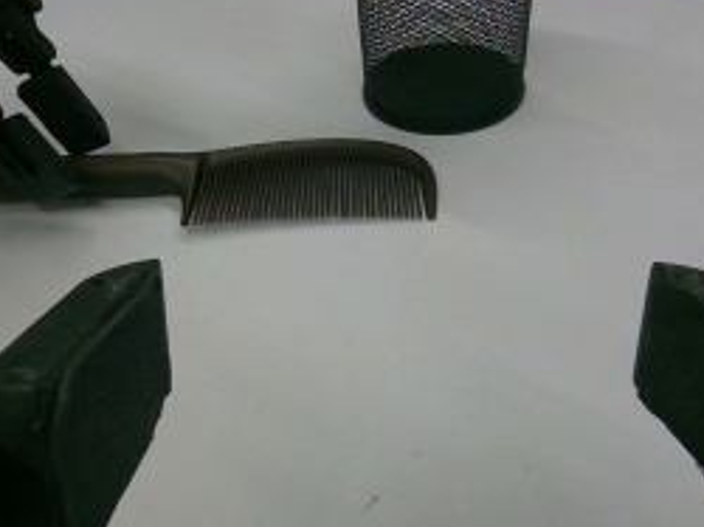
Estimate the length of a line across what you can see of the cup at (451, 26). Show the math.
Physical span ~ 7.4 cm
Endpoints: (361, 26), (528, 26)
Apparent span = 528 - 361 = 167 px
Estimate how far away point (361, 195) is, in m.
0.264
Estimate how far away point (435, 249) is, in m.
0.240
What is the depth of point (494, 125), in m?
0.296
